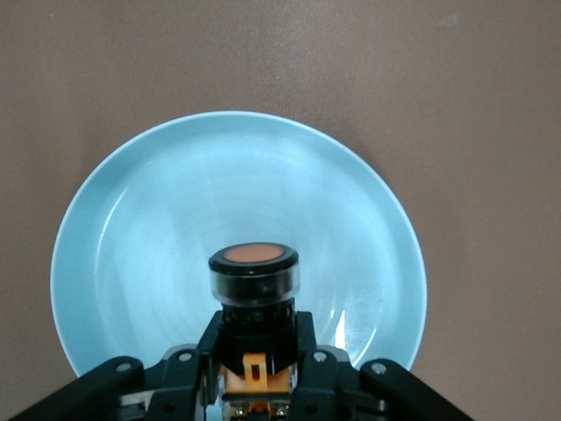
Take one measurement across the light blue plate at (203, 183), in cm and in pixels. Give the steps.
Actual size ≈ 17.3 cm
Edges: (55, 245), (414, 237)
Size in the image = √((414 − 55)² + (245 − 237)²) = 359 px
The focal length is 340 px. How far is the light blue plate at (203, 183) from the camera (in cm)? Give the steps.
Distance from the camera = focal length × actual size / size in the image = 340 × 17.3 / 359 = 16.4 cm
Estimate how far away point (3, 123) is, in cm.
17.4
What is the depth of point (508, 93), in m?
0.168
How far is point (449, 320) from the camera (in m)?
0.188
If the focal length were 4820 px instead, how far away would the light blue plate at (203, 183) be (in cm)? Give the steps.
Distance from the camera = focal length × actual size / size in the image = 4820 × 17.3 / 359 = 232.3 cm
